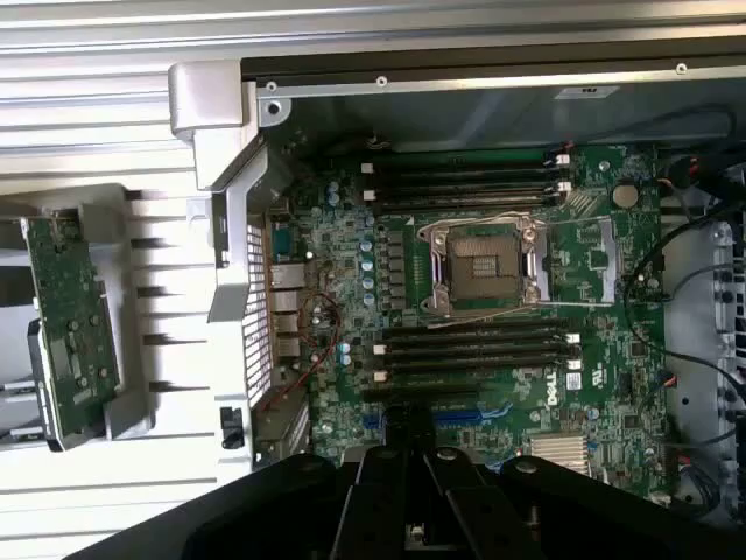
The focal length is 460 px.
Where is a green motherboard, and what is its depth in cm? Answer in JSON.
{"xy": [368, 250], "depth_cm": 35.3}
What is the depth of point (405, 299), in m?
0.358
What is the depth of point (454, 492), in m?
0.088
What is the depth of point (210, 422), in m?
0.377
